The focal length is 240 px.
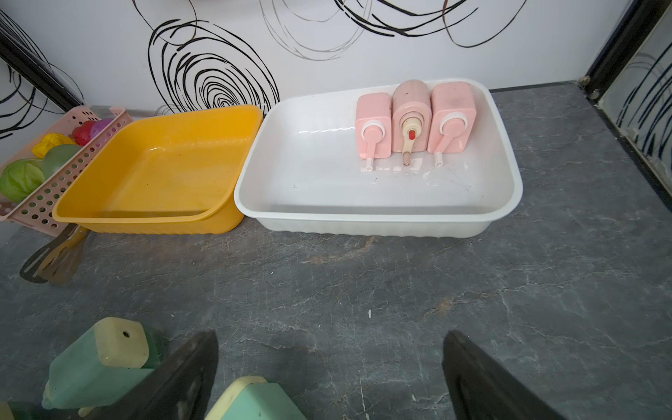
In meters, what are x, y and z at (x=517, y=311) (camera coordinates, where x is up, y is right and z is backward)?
(-0.102, 0.202, -0.250)

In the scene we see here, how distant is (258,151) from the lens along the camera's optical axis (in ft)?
1.253

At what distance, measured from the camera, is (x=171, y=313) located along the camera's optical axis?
1.094 ft

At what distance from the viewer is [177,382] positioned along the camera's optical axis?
0.072 meters

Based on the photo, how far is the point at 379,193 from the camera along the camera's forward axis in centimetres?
36.3

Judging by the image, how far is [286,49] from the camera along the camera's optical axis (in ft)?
1.573

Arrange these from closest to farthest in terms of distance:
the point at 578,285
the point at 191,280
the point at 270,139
the point at 578,285 < the point at 191,280 < the point at 270,139

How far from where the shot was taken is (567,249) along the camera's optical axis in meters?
0.271

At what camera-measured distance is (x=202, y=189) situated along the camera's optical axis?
45.4 cm

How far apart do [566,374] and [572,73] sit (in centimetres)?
48.5

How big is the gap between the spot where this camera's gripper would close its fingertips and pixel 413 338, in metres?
0.203

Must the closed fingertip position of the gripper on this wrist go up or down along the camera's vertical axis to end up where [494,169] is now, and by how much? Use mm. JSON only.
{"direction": "up", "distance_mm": 98}

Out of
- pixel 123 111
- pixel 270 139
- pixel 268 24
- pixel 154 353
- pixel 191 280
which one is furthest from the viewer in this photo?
pixel 123 111

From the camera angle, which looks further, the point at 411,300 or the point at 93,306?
the point at 93,306

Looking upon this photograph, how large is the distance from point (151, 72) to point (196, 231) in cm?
44.6

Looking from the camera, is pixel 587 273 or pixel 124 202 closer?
pixel 587 273

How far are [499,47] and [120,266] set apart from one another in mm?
752

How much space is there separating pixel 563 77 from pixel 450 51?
215 mm

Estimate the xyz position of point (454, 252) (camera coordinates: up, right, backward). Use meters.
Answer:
(-0.051, 0.159, -0.296)

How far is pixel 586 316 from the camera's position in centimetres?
23.6

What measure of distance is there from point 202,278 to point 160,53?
49.2cm

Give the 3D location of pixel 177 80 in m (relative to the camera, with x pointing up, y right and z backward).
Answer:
(0.290, -0.366, -0.568)

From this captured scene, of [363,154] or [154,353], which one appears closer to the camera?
[154,353]

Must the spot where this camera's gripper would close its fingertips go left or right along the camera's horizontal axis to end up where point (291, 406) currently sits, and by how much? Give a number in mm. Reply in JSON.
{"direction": "left", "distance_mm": 37}

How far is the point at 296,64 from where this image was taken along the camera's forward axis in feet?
1.636

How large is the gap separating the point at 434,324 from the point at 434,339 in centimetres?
1.4

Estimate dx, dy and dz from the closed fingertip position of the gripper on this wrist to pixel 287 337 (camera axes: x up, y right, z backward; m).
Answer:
(-0.095, -0.051, -0.189)
